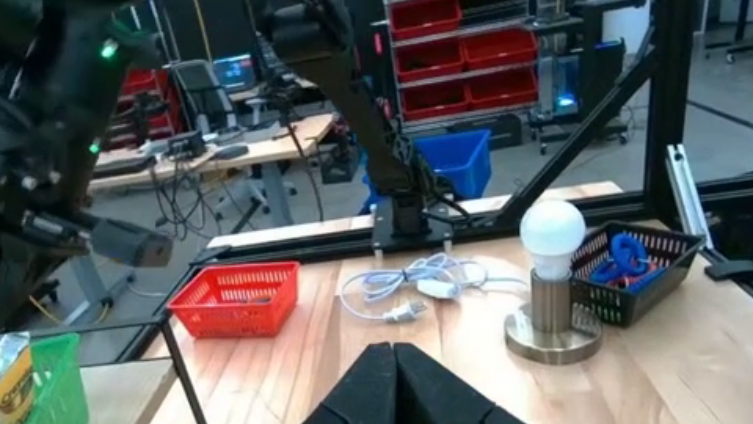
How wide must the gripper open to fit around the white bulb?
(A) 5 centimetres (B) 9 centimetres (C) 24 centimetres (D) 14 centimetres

(A)

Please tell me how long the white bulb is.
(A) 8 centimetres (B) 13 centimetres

(A)

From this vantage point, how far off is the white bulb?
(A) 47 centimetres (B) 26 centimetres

(A)

